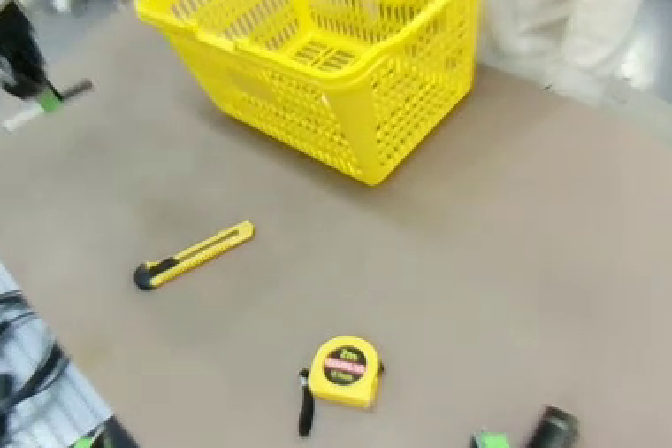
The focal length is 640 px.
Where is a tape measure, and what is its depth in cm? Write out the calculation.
Pixel: (343, 374)
Endpoints: (303, 394), (379, 359)
Apparent span = sqrt((379 - 303)^2 + (394 - 359)^2) = 84 px
True span: about 7.4 cm
Distance = focal length * true span / apparent span = 640 * 7.4 / 84 = 56.4 cm
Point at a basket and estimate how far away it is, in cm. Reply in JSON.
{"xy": [324, 25], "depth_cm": 86.0}
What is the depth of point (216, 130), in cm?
82.3
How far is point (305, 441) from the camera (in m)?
0.54
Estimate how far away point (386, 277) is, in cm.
61.6
